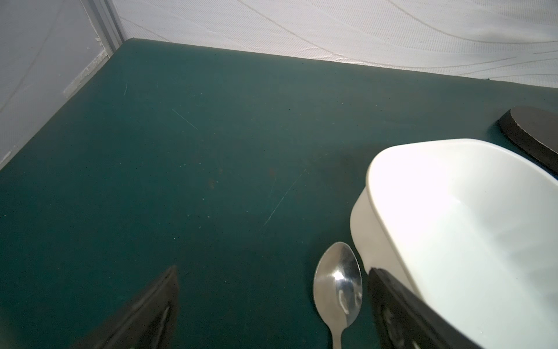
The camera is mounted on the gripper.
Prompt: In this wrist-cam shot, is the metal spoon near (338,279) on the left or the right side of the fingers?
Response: Right

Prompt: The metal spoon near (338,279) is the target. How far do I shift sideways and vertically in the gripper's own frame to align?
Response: Right 4.4 centimetres and down 4.1 centimetres

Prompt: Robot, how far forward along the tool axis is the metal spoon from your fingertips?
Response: 3.0 centimetres

